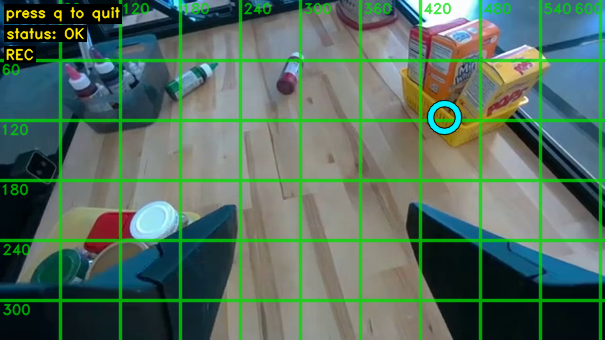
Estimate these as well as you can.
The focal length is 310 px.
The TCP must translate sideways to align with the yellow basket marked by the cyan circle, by 193 millimeters right.
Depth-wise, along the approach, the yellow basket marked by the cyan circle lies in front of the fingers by 335 millimeters.
